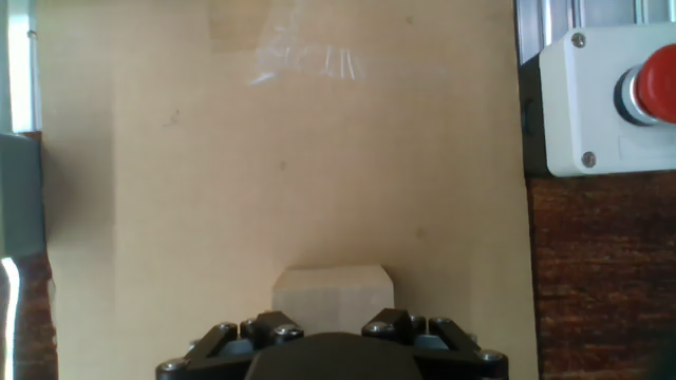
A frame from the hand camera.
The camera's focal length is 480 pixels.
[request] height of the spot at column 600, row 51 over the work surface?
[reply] 0.067 m
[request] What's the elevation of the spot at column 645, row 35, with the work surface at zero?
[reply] 0.067 m
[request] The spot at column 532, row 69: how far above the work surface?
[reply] 0.025 m
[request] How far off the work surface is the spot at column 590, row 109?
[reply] 0.066 m
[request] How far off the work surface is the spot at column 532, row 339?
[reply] 0.000 m
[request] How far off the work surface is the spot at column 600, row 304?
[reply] 0.000 m
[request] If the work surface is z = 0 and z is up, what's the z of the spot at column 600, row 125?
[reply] 0.066 m
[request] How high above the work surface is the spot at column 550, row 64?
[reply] 0.049 m
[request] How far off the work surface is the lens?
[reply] 0.295 m
